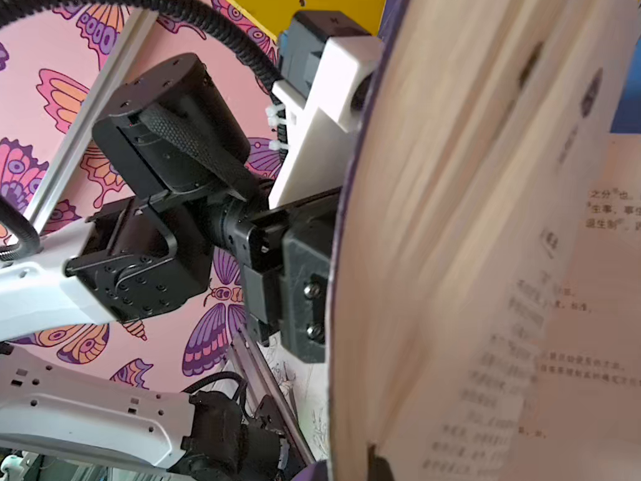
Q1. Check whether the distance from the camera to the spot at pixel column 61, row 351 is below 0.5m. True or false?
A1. False.

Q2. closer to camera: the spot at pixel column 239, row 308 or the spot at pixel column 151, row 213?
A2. spot at pixel column 151, row 213

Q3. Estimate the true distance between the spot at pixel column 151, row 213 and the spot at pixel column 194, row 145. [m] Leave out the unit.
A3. 0.053

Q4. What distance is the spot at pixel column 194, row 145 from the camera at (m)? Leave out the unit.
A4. 0.230

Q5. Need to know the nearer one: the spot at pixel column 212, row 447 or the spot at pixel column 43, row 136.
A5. spot at pixel column 212, row 447

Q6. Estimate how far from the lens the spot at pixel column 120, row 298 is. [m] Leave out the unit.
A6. 0.277

